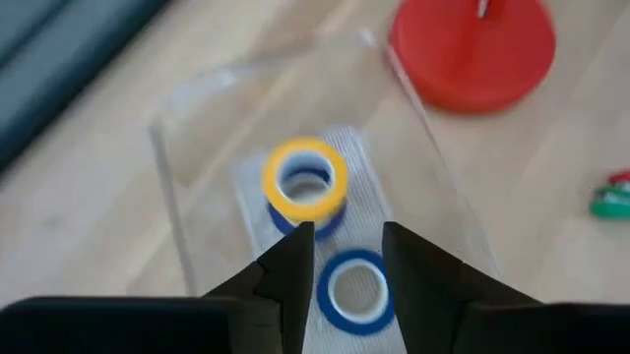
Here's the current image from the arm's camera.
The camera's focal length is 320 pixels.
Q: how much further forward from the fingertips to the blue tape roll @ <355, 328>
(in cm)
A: 9.1
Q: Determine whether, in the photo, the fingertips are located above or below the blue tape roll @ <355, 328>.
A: above
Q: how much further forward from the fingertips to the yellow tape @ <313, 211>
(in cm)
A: 10.9
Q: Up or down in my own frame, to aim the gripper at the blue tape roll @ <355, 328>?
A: down
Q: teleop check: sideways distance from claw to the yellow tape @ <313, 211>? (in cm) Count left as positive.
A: +1.4
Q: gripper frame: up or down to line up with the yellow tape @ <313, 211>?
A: down
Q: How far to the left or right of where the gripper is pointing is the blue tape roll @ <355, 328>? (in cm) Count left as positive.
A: -1.8
